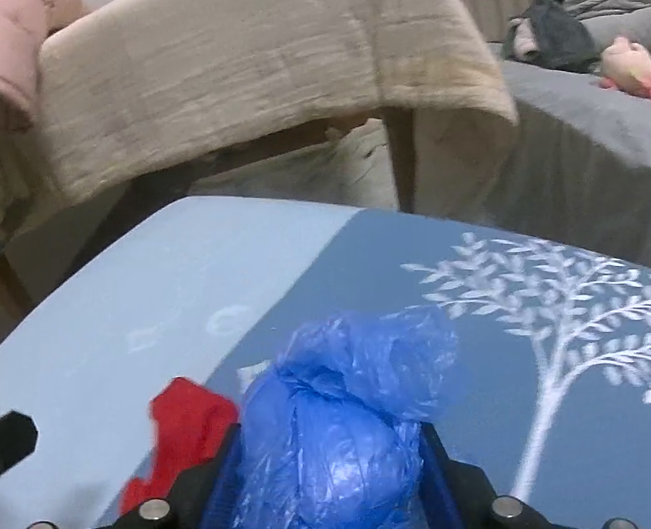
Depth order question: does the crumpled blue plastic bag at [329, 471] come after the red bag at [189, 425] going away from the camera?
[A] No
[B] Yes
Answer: [A] No
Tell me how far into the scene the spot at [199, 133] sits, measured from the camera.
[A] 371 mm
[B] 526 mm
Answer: [B] 526 mm
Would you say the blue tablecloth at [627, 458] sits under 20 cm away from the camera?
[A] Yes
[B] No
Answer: [A] Yes
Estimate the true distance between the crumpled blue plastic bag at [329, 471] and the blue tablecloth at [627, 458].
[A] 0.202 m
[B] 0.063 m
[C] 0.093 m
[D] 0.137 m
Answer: [D] 0.137 m
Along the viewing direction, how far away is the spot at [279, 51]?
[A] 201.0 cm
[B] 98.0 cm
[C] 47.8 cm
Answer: [C] 47.8 cm
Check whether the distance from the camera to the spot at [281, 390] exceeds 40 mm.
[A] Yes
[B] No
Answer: [A] Yes
